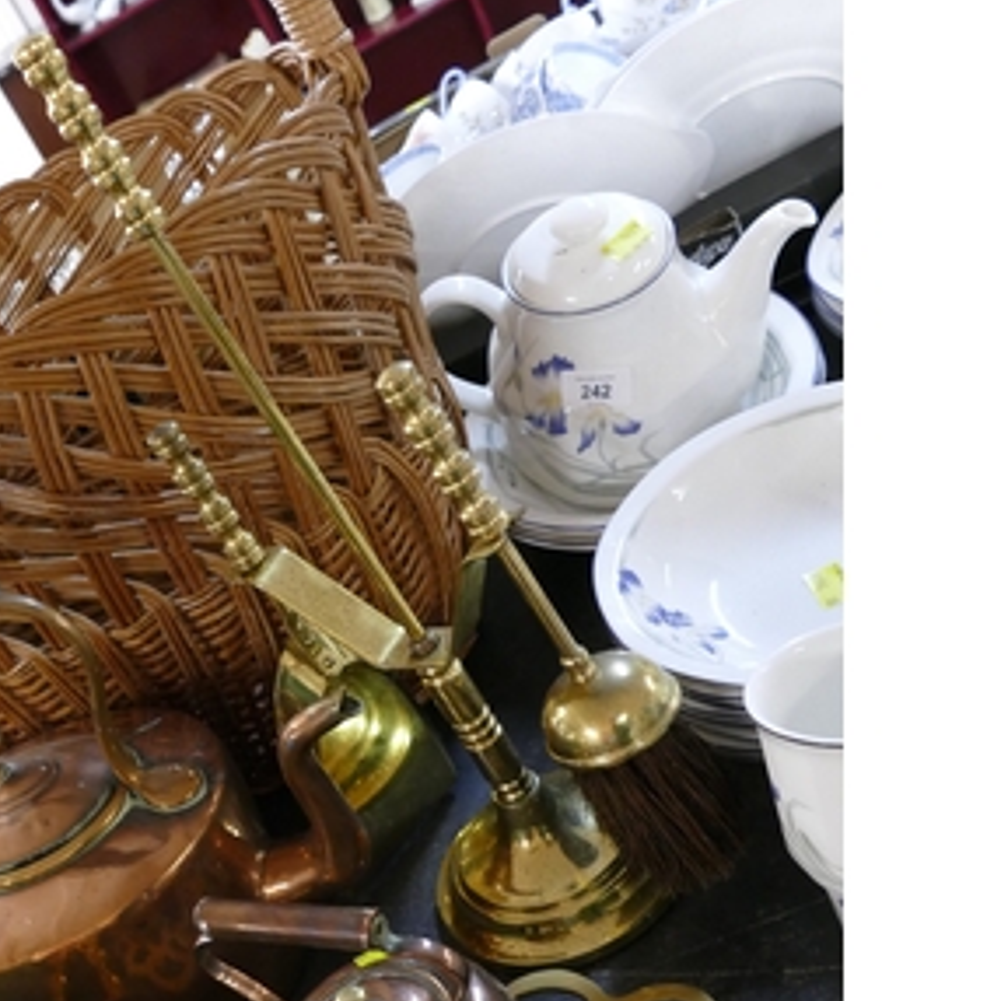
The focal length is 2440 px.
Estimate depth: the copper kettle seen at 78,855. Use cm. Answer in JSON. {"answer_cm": 102.7}
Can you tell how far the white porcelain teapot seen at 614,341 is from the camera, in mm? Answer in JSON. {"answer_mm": 1138}
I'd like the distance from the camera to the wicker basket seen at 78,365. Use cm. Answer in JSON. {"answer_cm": 99.8}
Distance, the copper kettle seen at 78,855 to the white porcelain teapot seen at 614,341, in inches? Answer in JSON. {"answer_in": 14.0}
